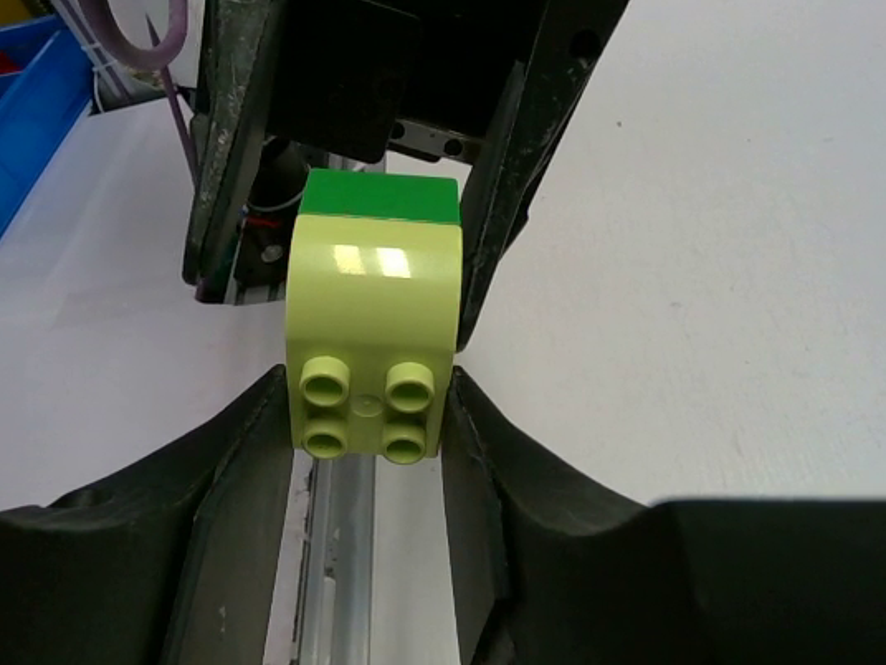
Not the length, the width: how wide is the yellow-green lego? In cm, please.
3.1 centimetres
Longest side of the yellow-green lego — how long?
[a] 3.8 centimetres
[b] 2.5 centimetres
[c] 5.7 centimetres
[c]
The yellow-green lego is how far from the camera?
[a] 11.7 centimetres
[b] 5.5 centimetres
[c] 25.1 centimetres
[a]
